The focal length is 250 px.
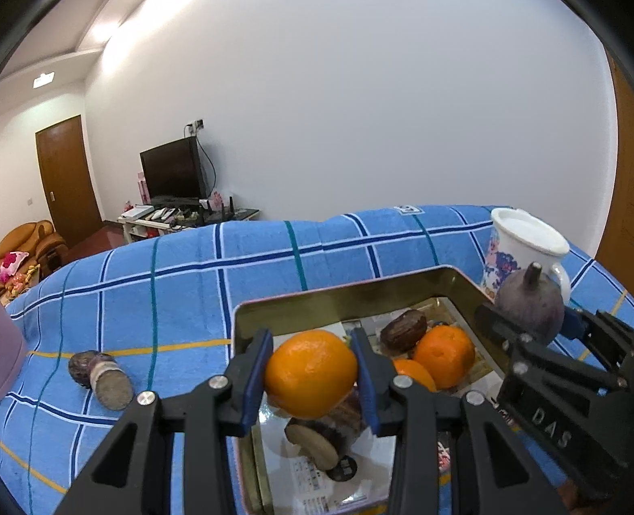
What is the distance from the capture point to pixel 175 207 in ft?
5.348

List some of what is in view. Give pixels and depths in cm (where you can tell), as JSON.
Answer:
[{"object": "dark brown fruit", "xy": [403, 330], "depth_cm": 16.9}, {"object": "turnip", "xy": [530, 308]}, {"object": "blue checked cloth", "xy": [176, 304], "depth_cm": 21.4}, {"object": "cut purple root", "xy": [314, 441], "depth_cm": 10.2}, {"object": "gold metal tin", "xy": [342, 298], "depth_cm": 20.0}]

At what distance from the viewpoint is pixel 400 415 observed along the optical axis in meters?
0.063

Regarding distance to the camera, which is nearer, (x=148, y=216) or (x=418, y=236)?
(x=418, y=236)

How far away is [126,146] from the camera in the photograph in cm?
187.6

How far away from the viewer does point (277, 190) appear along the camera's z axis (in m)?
1.403

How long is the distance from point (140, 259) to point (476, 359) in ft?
1.160

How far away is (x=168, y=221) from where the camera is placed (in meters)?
1.477

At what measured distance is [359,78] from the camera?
36.44 inches

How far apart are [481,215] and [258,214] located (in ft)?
4.592

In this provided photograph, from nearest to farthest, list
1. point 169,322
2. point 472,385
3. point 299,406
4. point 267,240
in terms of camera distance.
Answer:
point 299,406 → point 472,385 → point 169,322 → point 267,240

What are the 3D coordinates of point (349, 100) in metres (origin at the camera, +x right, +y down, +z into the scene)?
(0.157, -0.752, 1.001)

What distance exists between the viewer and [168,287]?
0.720 ft

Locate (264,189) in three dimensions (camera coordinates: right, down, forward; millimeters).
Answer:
(-316, -417, 1441)

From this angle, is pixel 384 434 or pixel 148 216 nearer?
pixel 384 434

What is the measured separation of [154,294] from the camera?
21.3 centimetres

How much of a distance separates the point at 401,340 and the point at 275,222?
18.0 cm

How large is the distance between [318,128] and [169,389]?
1.250 meters
